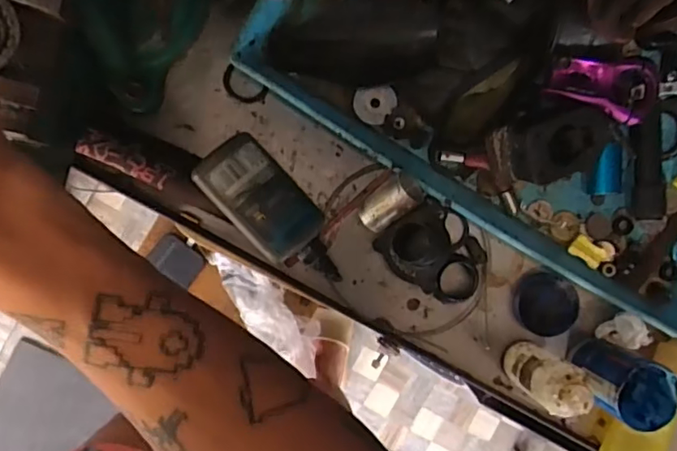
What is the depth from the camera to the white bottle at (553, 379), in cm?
44.7
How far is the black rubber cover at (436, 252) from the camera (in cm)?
48.0
